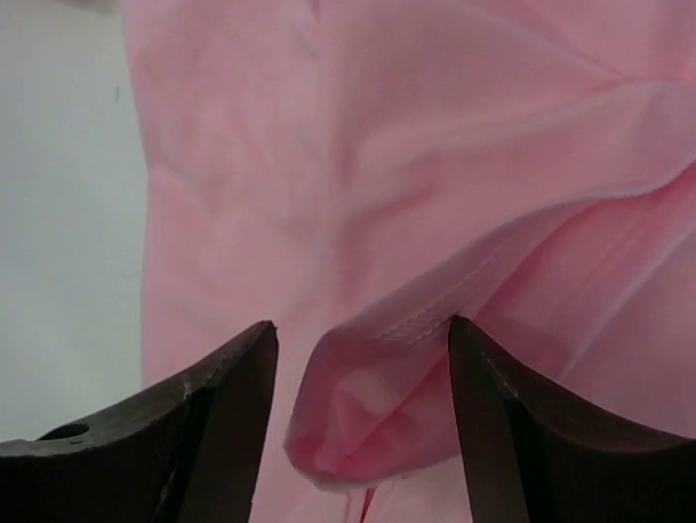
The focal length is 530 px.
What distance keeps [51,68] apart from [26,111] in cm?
3.3

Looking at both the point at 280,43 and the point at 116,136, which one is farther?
the point at 116,136

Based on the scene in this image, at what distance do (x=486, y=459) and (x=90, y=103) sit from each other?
252mm

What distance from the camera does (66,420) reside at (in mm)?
315

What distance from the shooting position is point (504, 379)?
3.67 inches

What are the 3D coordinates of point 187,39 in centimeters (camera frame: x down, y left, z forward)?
(-8.7, 6.3, 21.0)

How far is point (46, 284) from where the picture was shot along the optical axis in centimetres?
30.5

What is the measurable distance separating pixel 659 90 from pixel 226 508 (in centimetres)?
14.1

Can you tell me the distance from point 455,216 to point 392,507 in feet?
0.37

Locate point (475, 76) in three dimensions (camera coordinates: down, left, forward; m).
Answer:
(-0.055, -0.038, 0.155)

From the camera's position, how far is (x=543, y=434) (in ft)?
0.22

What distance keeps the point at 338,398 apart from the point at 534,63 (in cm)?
11.6

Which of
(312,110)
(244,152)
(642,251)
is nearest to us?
(642,251)

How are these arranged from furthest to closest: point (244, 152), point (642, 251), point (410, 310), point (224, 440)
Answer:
1. point (244, 152)
2. point (410, 310)
3. point (642, 251)
4. point (224, 440)

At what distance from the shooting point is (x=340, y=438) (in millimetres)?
170

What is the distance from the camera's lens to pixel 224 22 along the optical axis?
7.97 inches

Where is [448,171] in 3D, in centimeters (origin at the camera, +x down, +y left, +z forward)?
(-2.8, -3.2, 16.3)

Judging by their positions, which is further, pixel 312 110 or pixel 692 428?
pixel 312 110

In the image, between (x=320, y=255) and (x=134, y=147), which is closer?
(x=320, y=255)

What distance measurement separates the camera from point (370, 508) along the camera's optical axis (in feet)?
0.67

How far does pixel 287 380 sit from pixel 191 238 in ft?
0.25

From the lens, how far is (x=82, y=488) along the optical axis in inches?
2.10

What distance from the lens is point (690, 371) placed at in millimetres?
138
